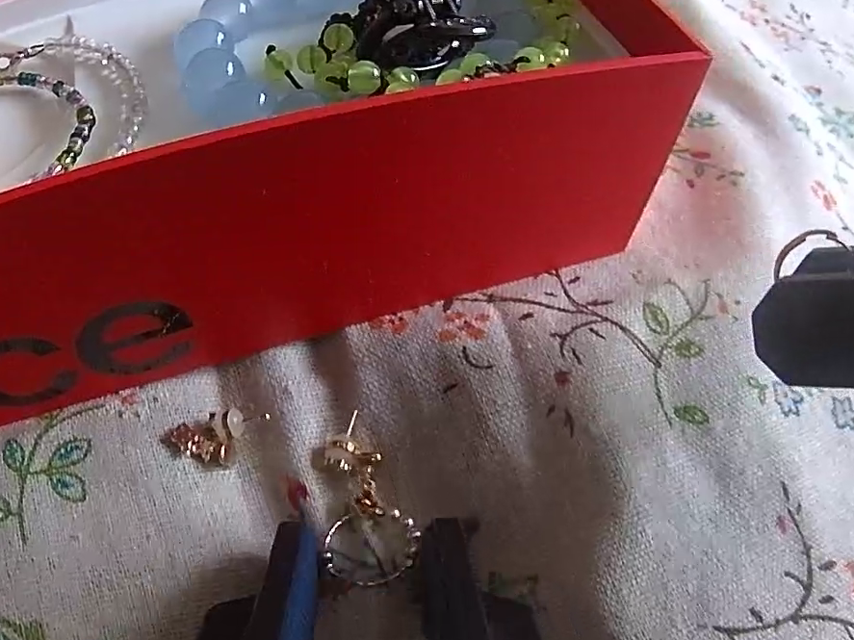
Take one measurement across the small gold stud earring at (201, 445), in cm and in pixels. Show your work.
Physical size ≈ 1.3 cm
Endpoints: (178, 455), (243, 430)
Apparent size = √((243 - 178)² + (455 - 430)²) = 70 px
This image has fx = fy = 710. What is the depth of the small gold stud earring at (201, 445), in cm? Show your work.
Depth = focal length · physical size / apparent size = 710 · 1.3 / 70 = 13.2 cm
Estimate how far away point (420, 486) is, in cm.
12.7
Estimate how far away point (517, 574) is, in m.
0.12
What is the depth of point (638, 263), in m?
0.15
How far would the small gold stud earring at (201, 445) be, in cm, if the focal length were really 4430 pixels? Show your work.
Depth = focal length · physical size / apparent size = 4430 · 1.3 / 70 = 82.3 cm
